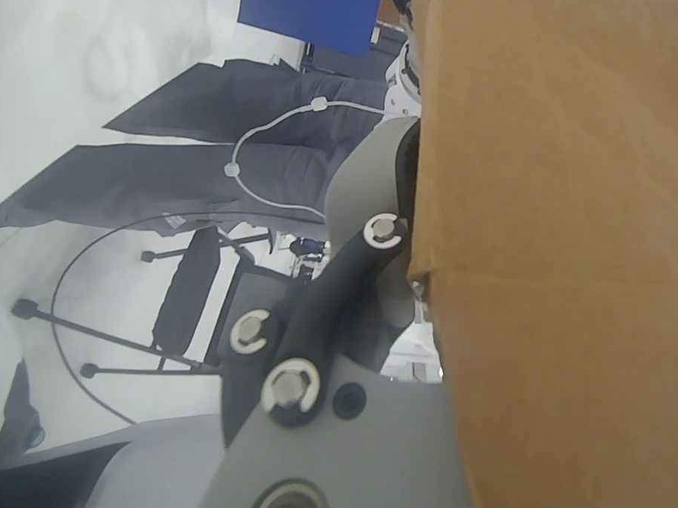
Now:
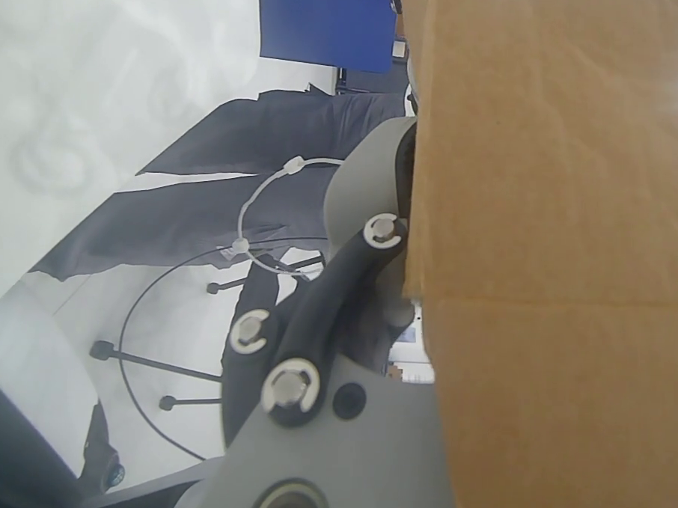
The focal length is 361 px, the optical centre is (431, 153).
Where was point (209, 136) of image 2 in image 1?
[166, 97]
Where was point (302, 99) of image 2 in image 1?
[270, 72]
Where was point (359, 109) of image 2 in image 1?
[329, 90]
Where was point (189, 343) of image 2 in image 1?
[119, 310]
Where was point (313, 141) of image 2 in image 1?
[278, 116]
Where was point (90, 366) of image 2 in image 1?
[14, 323]
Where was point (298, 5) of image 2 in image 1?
out of view
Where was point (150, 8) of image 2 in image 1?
out of view
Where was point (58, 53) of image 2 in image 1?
out of view
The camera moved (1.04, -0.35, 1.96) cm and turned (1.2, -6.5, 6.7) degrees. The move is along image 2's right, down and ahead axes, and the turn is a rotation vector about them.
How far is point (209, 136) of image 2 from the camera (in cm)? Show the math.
In image 1: (166, 97)
Lens distortion: too large to triangulate
Depth: about 87.7 cm
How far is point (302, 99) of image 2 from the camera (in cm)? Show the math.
In image 1: (270, 72)
Lens distortion: small
Without the rotation = (270, 72) rotated by (-1.2, 6.5, -6.7) degrees = (310, 99)
Parallax in x = 310 - 302 = 8 px, too small to triangulate
Depth: about 93.8 cm
